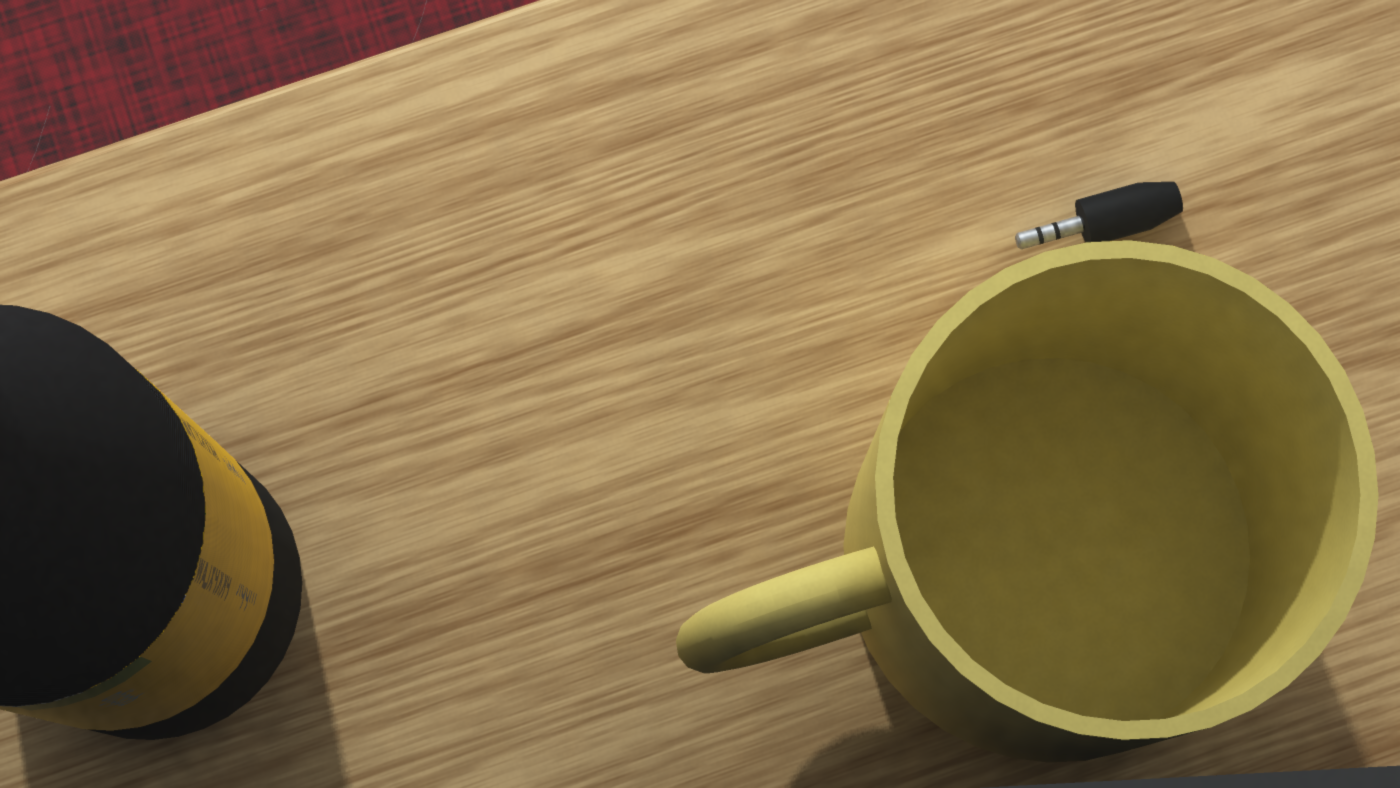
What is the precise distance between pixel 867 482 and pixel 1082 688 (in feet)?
0.29

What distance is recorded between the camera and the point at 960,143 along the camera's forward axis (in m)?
0.58

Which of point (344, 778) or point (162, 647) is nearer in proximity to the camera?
point (162, 647)

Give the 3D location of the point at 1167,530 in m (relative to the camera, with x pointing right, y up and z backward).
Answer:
(0.093, -0.027, -0.565)

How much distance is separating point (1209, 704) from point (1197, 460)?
0.08 meters

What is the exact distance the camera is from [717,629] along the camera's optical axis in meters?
0.49

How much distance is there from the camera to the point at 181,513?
433 millimetres

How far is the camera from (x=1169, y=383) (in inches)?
22.03

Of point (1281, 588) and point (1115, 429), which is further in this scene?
point (1115, 429)

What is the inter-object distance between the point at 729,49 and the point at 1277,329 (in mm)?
151

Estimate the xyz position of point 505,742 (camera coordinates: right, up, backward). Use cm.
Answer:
(-3.8, -6.9, -56.2)

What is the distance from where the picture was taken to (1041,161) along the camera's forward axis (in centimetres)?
58.2

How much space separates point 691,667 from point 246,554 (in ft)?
0.27

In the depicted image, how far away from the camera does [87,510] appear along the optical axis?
407mm

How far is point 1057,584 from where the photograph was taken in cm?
56.3

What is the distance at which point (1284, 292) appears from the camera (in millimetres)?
577

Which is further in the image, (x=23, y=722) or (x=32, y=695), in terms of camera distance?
(x=23, y=722)

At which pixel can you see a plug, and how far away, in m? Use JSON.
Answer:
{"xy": [1112, 214], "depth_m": 0.570}
